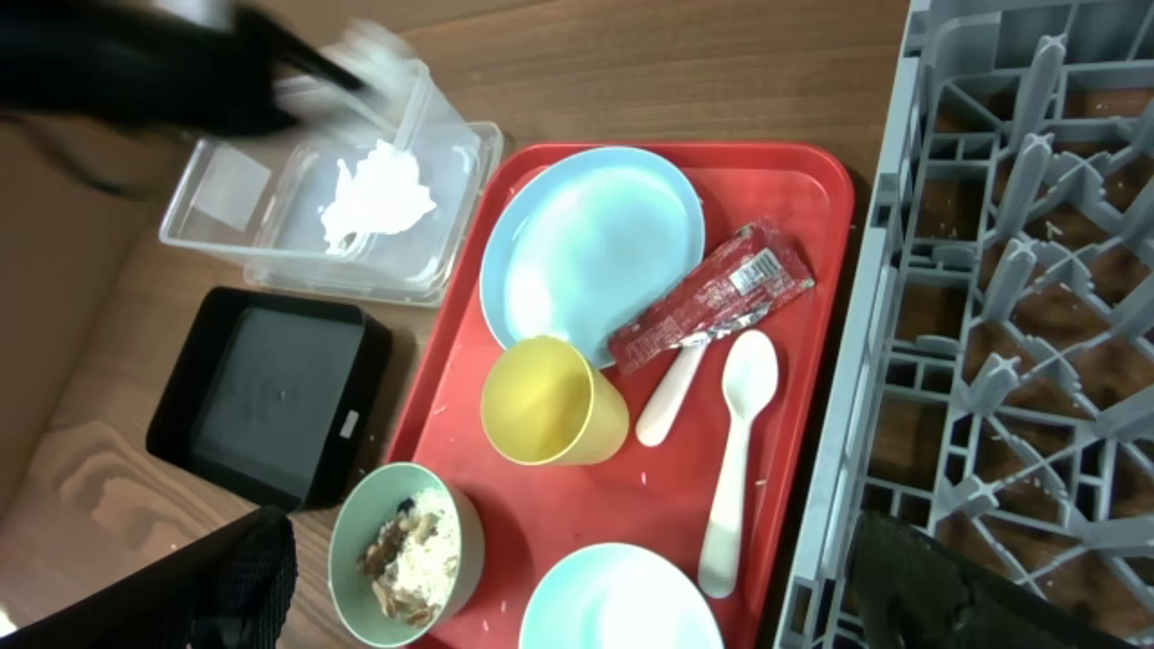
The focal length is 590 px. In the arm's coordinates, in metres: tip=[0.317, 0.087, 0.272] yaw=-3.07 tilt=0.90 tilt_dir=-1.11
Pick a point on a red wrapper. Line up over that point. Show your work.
Red wrapper: pixel (751, 276)
Where the gripper would land: (782, 552)
Offset right in the picture: about 0.002 m
Offset up in the picture: about 0.160 m
Picture right, in the arm's axes = (cos(yaw), sin(yaw)) = (cos(-3.07), sin(-3.07)) = (-0.997, -0.072)
Picture up, in the arm's axes = (-sin(yaw), cos(yaw)) = (0.072, -0.997)
Move = offset right * picture right + offset up * picture up = 0.002 * (-0.997, -0.072) + 0.160 * (0.072, -0.997) = (0.010, -0.160) m
New position = tip + move = (0.317, 0.087) + (0.010, -0.160) = (0.327, -0.073) m
Distance to move = sqrt(0.010^2 + (-0.160)^2) = 0.160 m
Lined up to begin with (within 0.02 m)? 0.160 >= 0.02, so no
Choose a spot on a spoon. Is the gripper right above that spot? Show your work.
Spoon: pixel (751, 363)
Where the gripper would land: (782, 552)
Offset right in the picture: about -0.006 m
Offset up in the picture: about 0.110 m
Picture right, in the arm's axes = (cos(yaw), sin(yaw)) = (cos(-3.07), sin(-3.07)) = (-0.997, -0.072)
Picture up, in the arm's axes = (-sin(yaw), cos(yaw)) = (0.072, -0.997)
Move = offset right * picture right + offset up * picture up = -0.006 * (-0.997, -0.072) + 0.110 * (0.072, -0.997) = (0.014, -0.109) m
New position = tip + move = (0.317, 0.087) + (0.014, -0.109) = (0.331, -0.022) m
Distance to move = sqrt(0.014^2 + (-0.109)^2) = 0.110 m
Lined up (within 0.02 m)? 0.110 >= 0.02, so no
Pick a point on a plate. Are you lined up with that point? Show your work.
Plate: pixel (595, 249)
Where the gripper would land: (782, 552)
Offset right in the picture: about -0.113 m
Offset up in the picture: about 0.218 m
Picture right, in the arm's axes = (cos(yaw), sin(yaw)) = (cos(-3.07), sin(-3.07)) = (-0.997, -0.072)
Picture up, in the arm's axes = (-sin(yaw), cos(yaw)) = (0.072, -0.997)
Move = offset right * picture right + offset up * picture up = -0.113 * (-0.997, -0.072) + 0.218 * (0.072, -0.997) = (0.128, -0.209) m
New position = tip + move = (0.317, 0.087) + (0.128, -0.209) = (0.445, -0.122) m
Distance to move = sqrt(0.128^2 + (-0.209)^2) = 0.245 m
Lined up (within 0.02 m)? 0.245 >= 0.02, so no
